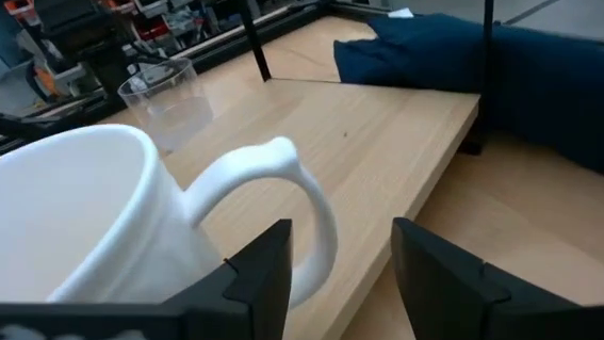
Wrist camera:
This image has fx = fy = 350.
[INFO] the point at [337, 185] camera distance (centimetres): 19.3
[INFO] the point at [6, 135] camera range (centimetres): 49.3
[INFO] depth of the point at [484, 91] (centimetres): 21.7
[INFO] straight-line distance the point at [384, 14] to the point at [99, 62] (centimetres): 41.1
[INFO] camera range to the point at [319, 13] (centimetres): 60.2
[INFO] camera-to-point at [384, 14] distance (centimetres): 47.3
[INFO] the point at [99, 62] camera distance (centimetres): 50.2
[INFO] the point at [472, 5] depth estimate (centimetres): 262.4
